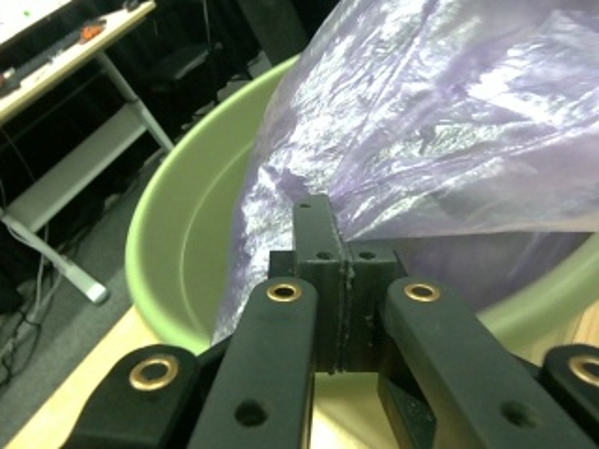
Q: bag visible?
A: Yes
